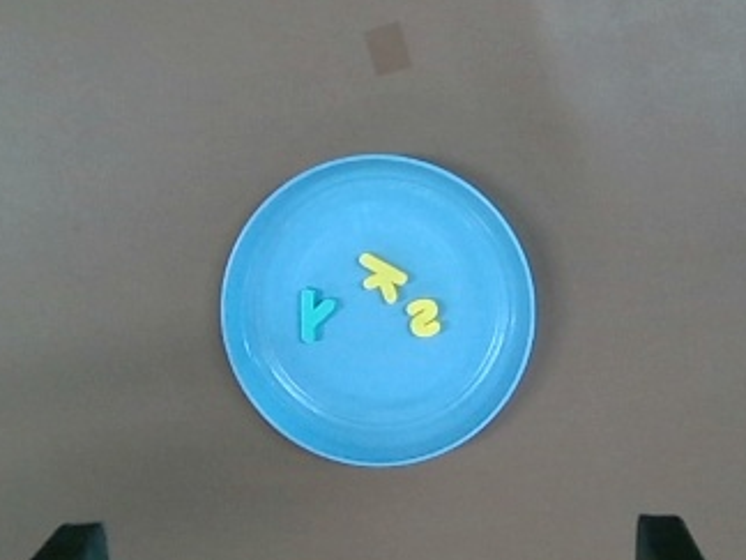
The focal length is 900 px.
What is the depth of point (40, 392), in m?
0.592
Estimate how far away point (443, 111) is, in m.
0.578
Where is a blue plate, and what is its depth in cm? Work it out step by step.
Pixel: (381, 397)
Edge pixels: (222, 311), (535, 311)
Size in pixels = 535 - 222 = 313 px
Real size ≈ 19.8 cm
Depth = focal length · real size / size in pixels = 900 · 19.8 / 313 = 56.9 cm
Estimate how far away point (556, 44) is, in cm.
57.5
